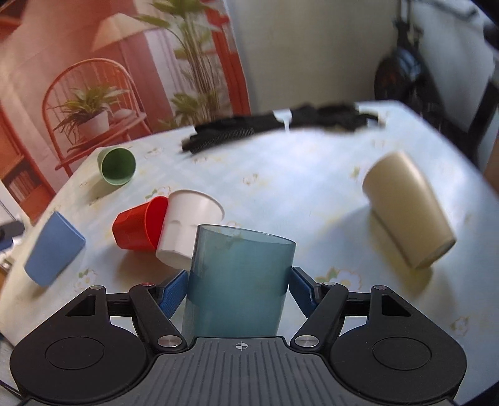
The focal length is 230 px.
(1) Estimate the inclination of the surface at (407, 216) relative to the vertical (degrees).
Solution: 44°
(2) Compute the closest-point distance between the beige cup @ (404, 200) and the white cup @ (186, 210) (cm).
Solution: 15.0cm
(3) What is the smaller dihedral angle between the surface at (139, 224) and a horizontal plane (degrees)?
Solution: 39°
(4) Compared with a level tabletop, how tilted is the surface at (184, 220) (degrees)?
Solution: 21°
